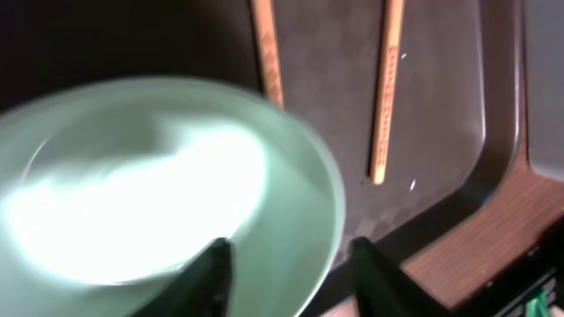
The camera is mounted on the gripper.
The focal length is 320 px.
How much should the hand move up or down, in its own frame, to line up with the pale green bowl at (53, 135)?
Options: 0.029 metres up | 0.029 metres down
0.029 metres up
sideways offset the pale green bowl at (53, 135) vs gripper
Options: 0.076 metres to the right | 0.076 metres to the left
0.076 metres to the left
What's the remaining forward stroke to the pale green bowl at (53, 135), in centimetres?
2.2 centimetres
